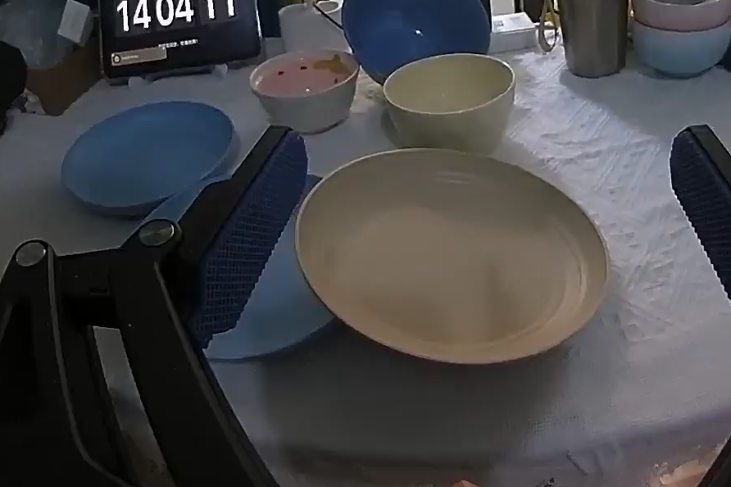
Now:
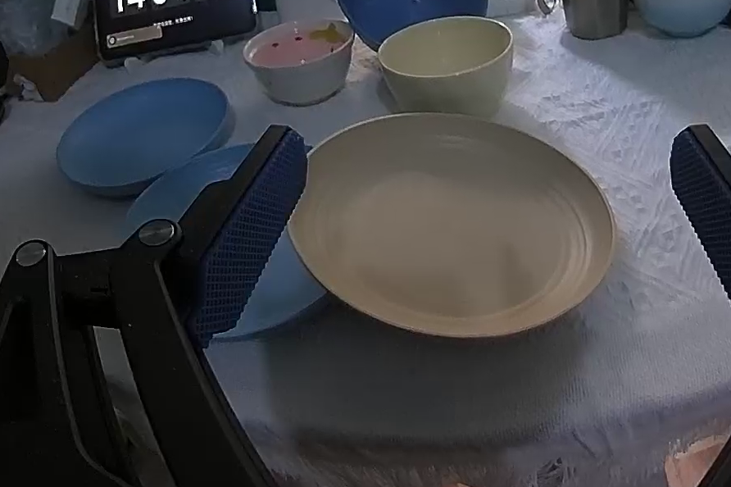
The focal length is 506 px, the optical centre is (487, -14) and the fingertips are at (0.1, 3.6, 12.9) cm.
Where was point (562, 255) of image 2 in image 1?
[557, 287]
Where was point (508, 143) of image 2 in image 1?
[507, 179]
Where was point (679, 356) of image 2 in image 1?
[667, 384]
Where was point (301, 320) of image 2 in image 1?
[304, 345]
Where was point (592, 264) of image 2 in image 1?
[587, 296]
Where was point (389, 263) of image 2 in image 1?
[390, 291]
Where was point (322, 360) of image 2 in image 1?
[322, 380]
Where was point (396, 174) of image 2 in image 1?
[397, 208]
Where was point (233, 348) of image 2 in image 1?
[234, 368]
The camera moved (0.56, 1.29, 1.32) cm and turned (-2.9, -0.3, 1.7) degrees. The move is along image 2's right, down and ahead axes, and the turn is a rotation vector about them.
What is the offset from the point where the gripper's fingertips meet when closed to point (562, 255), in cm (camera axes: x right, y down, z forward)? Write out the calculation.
Match in image 1: (557, 287)
Lens distortion: too large to triangulate
Depth ≈ 26.9 cm
Right of the camera ≈ 4.5 cm
Down from the camera ≈ 16.0 cm
From the fingertips = (right, down, depth) - fingertips = (4.5, 16.0, 26.9) - (0.1, 3.6, 12.9) = (4.4, 12.4, 14.0) cm
If I closed now, would that point be between the fingertips? no
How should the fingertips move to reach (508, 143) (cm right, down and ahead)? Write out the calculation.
Match in image 1: (507, 179)
Lens distortion: small
With the camera's turn undone = (507, 179) rotated by (2.9, 0.3, -1.7) degrees = (515, 150)
Disparity in x = 515 - 508 = 7 px, too small to triangulate
Depth ≈ 35.0 cm
Right of the camera ≈ 1.5 cm
Down from the camera ≈ 11.3 cm
From the fingertips = (right, down, depth) - fingertips = (1.5, 11.3, 35.0) - (0.1, 3.6, 12.9) = (1.4, 7.7, 22.1) cm
If I closed now, would that point be between the fingertips? no
